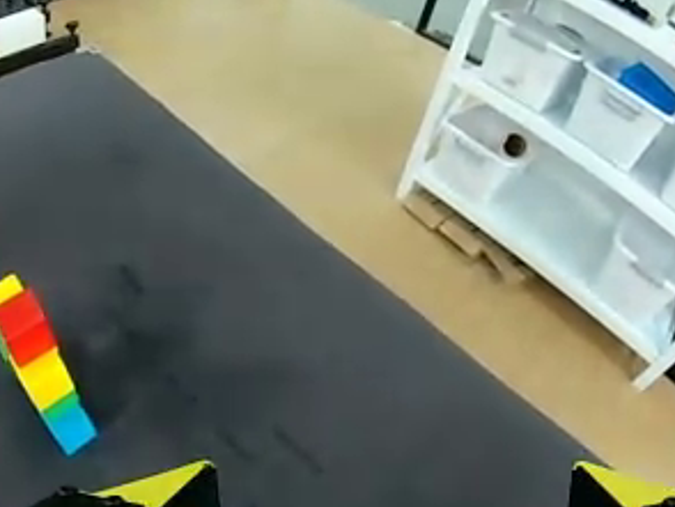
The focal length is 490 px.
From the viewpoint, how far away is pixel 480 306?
1.461m

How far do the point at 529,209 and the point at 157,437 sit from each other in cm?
154.5

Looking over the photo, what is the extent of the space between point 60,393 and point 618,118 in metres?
1.329

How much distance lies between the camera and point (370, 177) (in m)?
1.805

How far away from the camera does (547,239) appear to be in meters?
1.519

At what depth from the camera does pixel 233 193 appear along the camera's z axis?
531mm

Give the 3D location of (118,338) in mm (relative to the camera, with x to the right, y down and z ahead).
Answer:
(-187, 67, 377)

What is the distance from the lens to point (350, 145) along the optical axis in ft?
6.314

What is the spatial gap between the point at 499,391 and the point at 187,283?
30.1cm

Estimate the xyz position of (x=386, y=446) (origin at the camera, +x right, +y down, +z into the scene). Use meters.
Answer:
(0.036, 0.149, 0.356)

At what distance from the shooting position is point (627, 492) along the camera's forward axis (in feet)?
0.258

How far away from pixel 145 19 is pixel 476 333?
246.1 centimetres

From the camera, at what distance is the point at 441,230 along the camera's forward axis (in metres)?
1.647

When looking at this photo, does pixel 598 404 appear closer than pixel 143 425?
No

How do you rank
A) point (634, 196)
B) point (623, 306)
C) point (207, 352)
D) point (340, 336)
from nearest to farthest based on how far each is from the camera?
point (207, 352) < point (340, 336) < point (634, 196) < point (623, 306)

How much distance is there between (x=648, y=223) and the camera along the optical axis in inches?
52.29

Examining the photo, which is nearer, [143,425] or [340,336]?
[143,425]

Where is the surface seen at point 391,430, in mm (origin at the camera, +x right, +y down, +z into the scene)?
(41, 140, 366)

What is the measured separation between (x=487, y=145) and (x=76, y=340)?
1.386 meters

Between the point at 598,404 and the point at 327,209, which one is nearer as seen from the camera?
the point at 598,404

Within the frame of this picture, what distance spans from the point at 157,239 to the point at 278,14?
2795 mm

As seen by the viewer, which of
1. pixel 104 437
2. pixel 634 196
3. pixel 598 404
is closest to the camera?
pixel 104 437

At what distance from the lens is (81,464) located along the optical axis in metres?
0.295
